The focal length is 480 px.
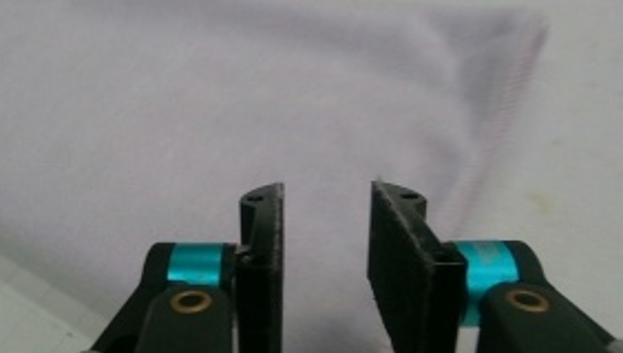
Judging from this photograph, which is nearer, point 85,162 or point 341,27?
point 85,162

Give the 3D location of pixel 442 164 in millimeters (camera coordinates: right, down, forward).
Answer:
(52, -4, 196)

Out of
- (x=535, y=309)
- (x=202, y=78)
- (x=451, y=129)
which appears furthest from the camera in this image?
(x=202, y=78)

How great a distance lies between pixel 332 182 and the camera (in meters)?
0.19

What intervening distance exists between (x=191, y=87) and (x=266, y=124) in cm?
5.2

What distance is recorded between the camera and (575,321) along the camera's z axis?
66 millimetres

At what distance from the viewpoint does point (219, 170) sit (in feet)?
0.66

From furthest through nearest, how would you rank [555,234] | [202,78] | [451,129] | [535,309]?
[202,78], [451,129], [555,234], [535,309]

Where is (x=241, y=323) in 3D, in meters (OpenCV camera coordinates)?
(-0.012, 0.026, 0.081)

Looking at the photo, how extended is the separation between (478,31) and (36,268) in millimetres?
233

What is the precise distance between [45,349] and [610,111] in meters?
0.24

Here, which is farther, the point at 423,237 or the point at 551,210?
the point at 551,210

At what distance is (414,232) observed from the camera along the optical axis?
87 millimetres

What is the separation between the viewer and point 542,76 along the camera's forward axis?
229 millimetres

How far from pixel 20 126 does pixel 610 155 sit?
10.47 inches

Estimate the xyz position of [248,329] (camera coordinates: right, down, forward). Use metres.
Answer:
(-0.011, 0.027, 0.081)

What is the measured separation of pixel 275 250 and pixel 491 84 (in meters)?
0.18

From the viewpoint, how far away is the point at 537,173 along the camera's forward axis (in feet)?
0.62

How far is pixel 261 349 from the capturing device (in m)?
0.08

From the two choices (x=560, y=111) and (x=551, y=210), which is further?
(x=560, y=111)

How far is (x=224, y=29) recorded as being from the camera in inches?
10.86

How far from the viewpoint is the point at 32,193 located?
20.3cm

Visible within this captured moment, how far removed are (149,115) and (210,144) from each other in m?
0.04
